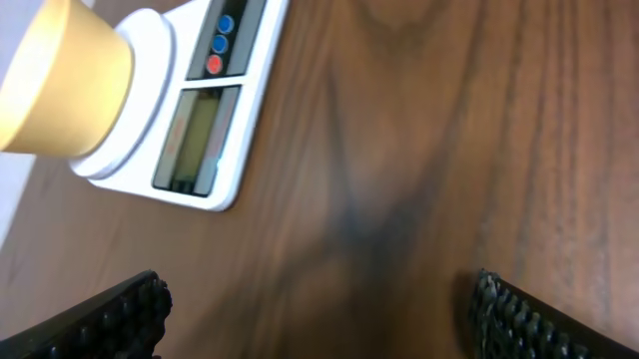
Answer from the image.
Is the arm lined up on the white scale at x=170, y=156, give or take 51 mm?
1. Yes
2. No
2
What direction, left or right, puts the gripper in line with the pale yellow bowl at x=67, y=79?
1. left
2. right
1
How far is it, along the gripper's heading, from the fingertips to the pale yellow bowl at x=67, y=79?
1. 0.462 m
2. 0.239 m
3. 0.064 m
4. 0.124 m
4
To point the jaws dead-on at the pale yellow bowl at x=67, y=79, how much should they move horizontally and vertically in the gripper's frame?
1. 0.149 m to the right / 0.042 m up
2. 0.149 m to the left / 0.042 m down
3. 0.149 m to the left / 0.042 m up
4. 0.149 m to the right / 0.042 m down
3
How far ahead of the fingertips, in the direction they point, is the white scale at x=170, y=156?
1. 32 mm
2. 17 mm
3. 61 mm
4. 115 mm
4
